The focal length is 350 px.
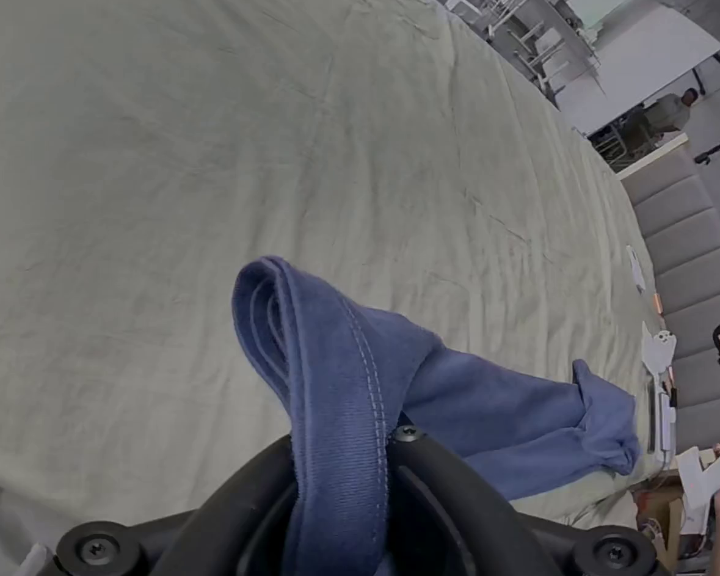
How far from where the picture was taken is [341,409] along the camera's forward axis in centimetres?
8.7

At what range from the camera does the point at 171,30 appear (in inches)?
10.15

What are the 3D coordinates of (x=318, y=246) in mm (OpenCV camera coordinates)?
(-33, -33, 277)

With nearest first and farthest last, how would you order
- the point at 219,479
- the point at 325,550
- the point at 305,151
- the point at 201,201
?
the point at 325,550 → the point at 219,479 → the point at 201,201 → the point at 305,151

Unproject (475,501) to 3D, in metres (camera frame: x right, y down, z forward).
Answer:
(0.024, 0.046, 0.063)

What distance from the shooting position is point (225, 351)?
0.214 m

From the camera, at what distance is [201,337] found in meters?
0.208

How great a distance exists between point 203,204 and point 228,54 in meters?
0.189

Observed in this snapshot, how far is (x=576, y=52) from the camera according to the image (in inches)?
96.75

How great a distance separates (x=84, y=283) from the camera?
6.82 inches

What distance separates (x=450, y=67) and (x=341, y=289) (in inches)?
21.66

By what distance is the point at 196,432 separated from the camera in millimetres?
188

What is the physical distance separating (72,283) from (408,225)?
293 mm

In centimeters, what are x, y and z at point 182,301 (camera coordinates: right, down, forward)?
(-11.5, 1.0, 20.7)

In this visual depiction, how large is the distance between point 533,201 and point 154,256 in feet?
1.856

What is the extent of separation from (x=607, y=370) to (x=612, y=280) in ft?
0.868

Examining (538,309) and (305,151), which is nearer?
(305,151)

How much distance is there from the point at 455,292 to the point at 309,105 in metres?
0.245

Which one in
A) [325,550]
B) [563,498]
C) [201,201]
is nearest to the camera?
[325,550]

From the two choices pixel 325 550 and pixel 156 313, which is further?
pixel 156 313

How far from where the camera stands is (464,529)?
0.057 metres

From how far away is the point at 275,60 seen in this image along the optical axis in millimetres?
320
